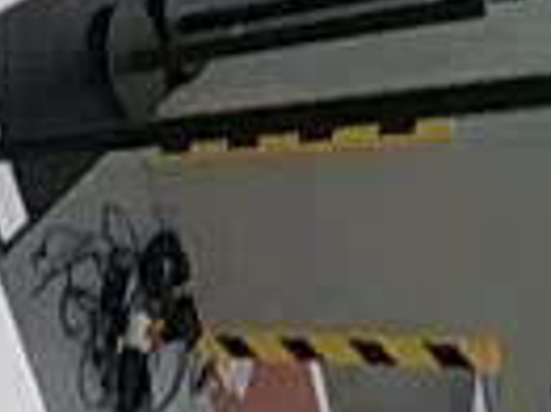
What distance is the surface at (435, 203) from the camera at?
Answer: The estimated depth of the surface at (435, 203) from the camera is 2.27 meters.
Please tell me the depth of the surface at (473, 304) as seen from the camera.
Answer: In camera coordinates, the surface at (473, 304) has a depth of 2.36 meters.
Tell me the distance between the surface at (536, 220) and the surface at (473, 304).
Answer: In the real scene, the surface at (536, 220) and the surface at (473, 304) are separated by 0.27 meters, point to point.
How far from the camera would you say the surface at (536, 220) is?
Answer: The surface at (536, 220) lies at roughly 2.23 meters from the camera.
